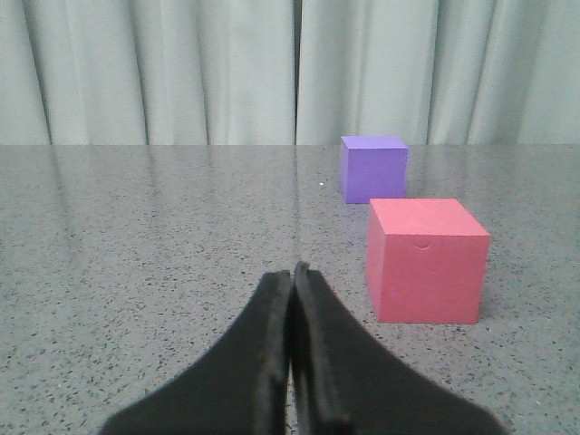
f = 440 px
3D distance between the purple cube located at (373,160) and the pink-red cube located at (428,245) ... 21cm
farther from viewpoint the pink-red cube located at (428,245) vs the purple cube located at (373,160) ... the purple cube
the pink-red cube located at (428,245) width, estimated ... 8cm
